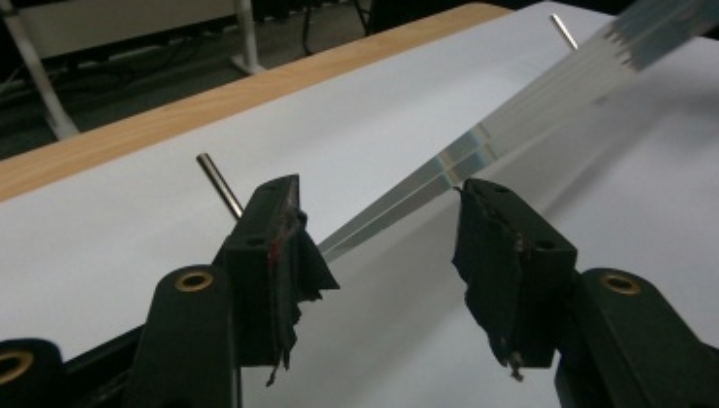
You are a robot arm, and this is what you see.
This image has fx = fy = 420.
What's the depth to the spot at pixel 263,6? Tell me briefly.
It's roughly 221.9 cm from the lens.
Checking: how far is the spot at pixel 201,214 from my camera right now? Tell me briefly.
It's about 22.6 cm away.
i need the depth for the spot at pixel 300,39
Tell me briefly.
Estimated at 208.0 cm.
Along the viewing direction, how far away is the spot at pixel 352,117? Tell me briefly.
Roughly 30.9 cm from the viewpoint.
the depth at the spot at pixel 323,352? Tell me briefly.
Depth: 16.8 cm.
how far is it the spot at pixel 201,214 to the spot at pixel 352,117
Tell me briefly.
Looks like 13.5 cm.
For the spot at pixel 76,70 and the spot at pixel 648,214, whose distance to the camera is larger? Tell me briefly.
The spot at pixel 76,70, it's more distant.
